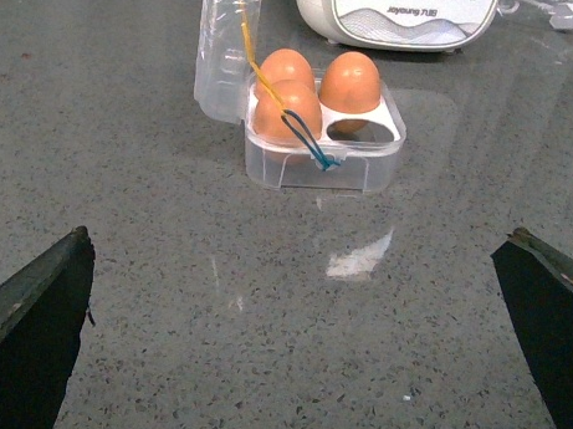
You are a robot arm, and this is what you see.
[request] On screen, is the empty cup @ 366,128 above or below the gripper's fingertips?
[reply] above
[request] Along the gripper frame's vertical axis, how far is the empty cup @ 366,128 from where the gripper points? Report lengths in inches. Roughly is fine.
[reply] 3 inches down
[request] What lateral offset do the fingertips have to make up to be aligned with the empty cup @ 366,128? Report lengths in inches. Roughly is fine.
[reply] 3 inches right
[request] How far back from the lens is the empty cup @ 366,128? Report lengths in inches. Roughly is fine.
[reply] 13 inches
